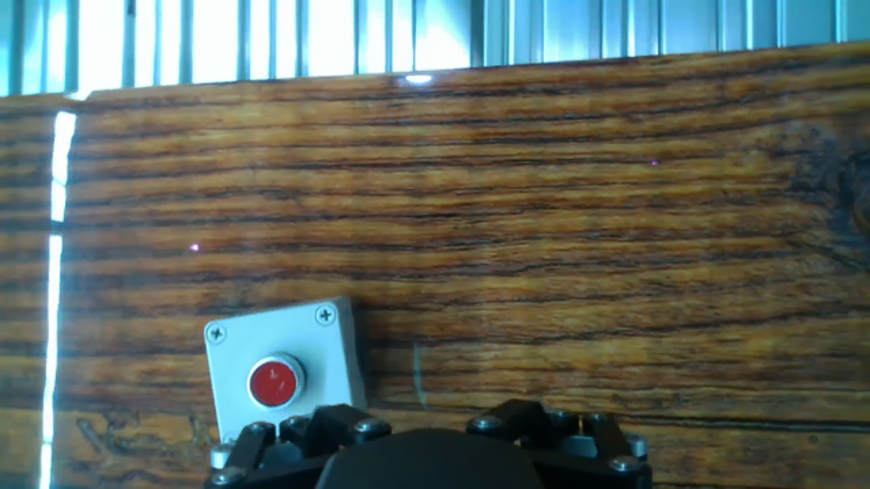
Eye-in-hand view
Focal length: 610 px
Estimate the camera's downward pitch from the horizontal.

87 degrees.

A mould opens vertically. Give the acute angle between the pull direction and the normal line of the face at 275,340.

3 degrees.

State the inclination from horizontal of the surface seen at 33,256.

0 degrees.

